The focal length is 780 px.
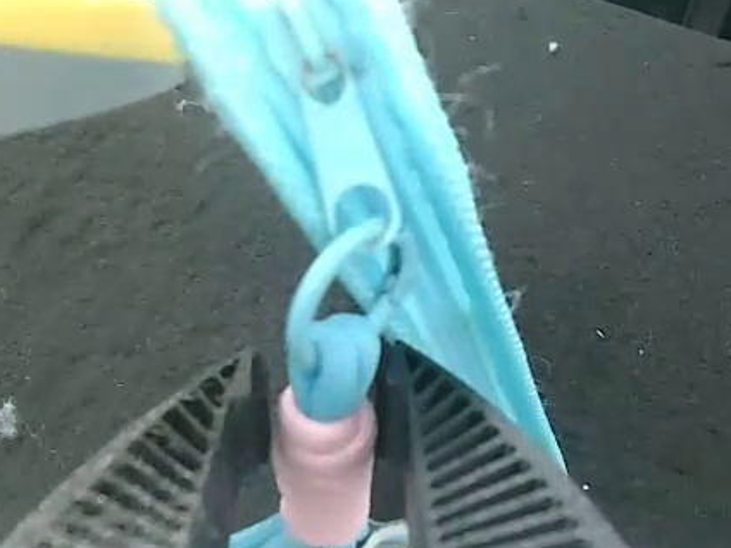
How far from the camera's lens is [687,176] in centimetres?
36.1

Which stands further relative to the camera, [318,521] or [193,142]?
[193,142]

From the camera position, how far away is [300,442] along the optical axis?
0.125 m

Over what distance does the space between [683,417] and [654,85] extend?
0.210 meters

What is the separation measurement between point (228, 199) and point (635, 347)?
0.631ft

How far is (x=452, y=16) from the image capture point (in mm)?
466

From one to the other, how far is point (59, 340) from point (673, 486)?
0.763ft

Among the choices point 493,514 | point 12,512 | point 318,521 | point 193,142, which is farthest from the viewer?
point 193,142

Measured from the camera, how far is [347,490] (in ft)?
0.433

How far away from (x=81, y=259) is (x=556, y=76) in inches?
10.28

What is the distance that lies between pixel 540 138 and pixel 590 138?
0.024 metres

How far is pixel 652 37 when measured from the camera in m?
0.441

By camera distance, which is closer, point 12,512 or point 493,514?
point 493,514

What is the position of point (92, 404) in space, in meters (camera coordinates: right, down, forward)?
(-0.101, 0.048, 0.287)

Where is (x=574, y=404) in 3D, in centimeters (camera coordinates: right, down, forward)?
(7.5, 4.6, 27.6)

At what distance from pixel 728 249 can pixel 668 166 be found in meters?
0.057

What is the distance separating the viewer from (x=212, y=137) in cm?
40.0

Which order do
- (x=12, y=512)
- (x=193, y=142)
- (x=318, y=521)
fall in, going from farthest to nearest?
(x=193, y=142) → (x=12, y=512) → (x=318, y=521)

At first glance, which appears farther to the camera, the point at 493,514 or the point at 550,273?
the point at 550,273

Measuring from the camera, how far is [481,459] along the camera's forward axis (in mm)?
104

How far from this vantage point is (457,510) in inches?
3.77

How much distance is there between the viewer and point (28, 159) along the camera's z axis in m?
0.392

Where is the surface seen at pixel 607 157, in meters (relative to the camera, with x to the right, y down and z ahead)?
(0.116, -0.056, 0.373)
